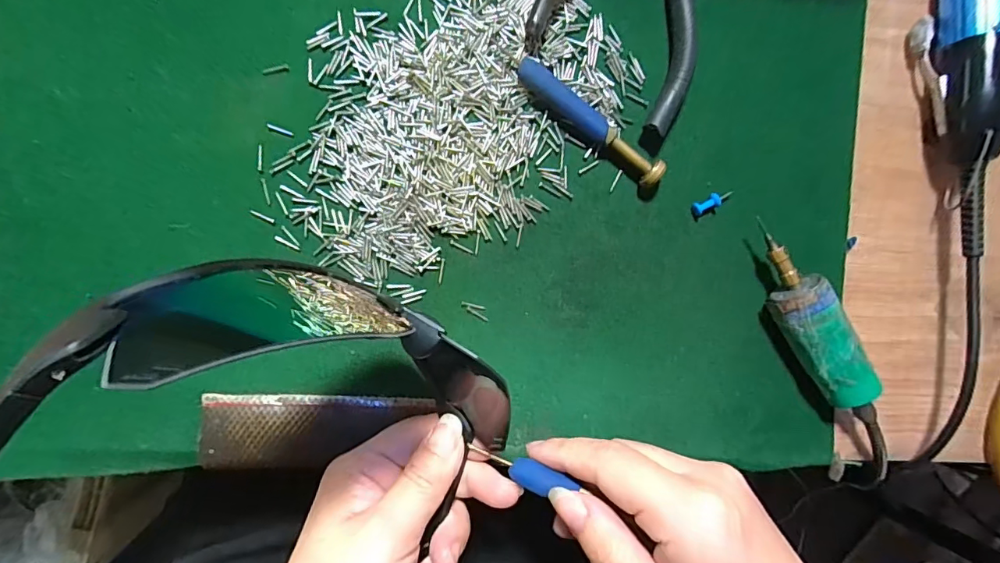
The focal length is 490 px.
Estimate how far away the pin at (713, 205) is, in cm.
25.3
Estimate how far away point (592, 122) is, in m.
0.233
